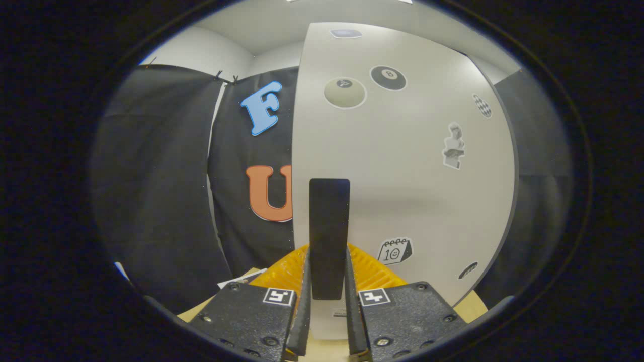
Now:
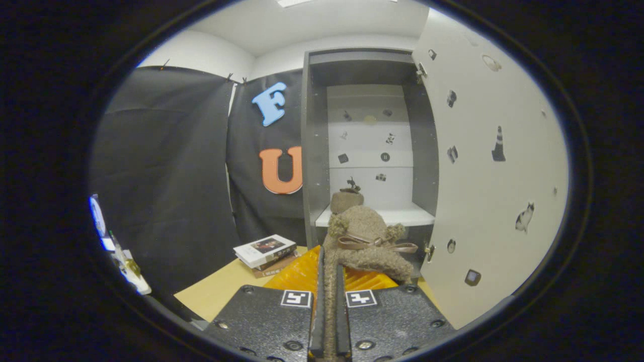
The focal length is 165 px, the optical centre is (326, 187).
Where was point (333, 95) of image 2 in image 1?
hidden
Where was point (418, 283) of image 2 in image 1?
hidden
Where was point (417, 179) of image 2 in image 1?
hidden
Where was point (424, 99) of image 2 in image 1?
hidden
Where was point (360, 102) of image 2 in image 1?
hidden
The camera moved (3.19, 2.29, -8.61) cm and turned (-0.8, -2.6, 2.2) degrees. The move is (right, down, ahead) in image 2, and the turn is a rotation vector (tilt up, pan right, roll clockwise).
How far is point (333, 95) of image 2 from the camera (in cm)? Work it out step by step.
Match in image 1: hidden, so can't triangulate
Estimated depth ≈ 64.0 cm
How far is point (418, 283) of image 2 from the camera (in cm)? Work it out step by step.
Match in image 1: hidden, so can't triangulate
Estimated depth ≈ 45.4 cm
